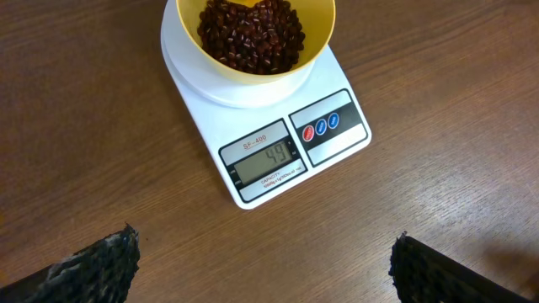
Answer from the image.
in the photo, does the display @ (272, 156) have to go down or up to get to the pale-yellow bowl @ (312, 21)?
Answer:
up
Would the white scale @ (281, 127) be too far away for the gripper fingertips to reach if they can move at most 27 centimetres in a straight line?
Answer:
no
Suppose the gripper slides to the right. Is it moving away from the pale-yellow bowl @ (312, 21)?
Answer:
no
